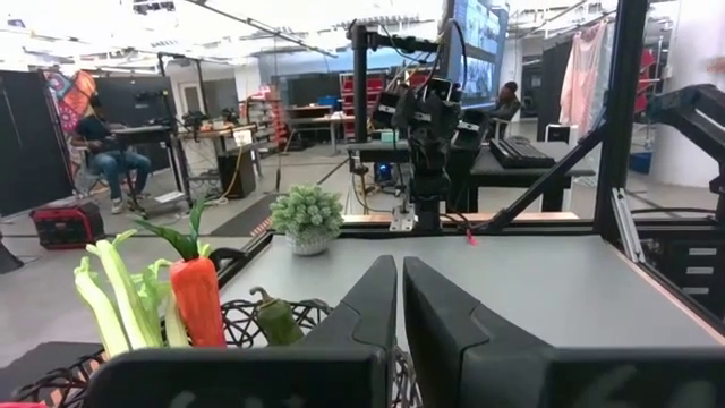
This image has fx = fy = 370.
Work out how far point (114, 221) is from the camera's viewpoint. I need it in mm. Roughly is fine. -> Close to 3564 mm.
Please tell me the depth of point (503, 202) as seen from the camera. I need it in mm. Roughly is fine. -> 795 mm, roughly.
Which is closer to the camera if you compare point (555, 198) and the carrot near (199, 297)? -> The closer one is the carrot near (199, 297).
